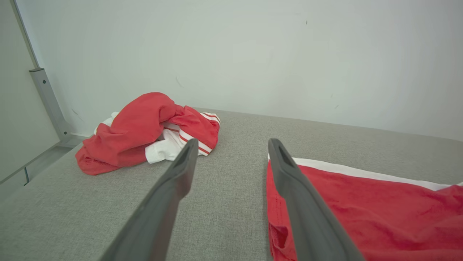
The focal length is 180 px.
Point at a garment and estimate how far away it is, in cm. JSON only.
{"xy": [127, 141], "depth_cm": 23.2}
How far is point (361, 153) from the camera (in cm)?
32.4
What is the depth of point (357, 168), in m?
0.261
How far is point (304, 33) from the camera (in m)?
0.508
